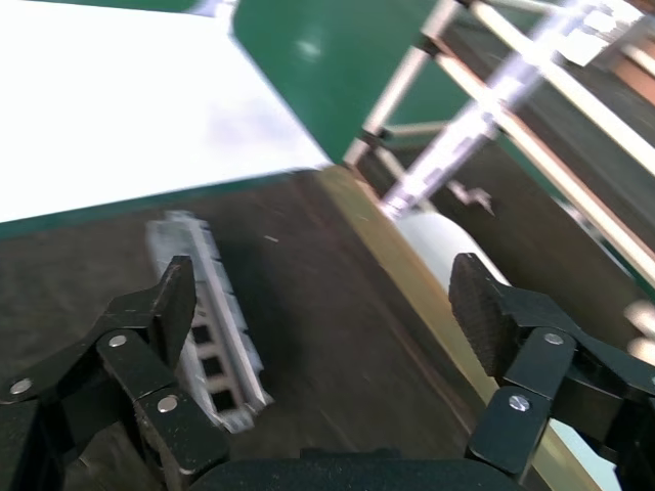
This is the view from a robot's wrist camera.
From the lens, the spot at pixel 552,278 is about 128.7 centimetres away.
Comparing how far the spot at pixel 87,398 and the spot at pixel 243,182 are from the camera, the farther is the spot at pixel 243,182.
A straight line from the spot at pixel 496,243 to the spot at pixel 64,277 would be 118.5 centimetres long.
